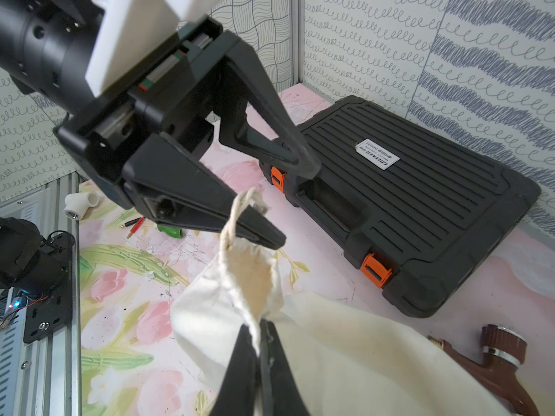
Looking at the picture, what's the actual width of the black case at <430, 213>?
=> approx. 36.0 cm
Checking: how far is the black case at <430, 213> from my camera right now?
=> approx. 33.6 cm
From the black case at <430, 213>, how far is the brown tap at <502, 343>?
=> approx. 15.9 cm
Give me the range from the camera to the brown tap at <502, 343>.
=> approx. 27.6 cm
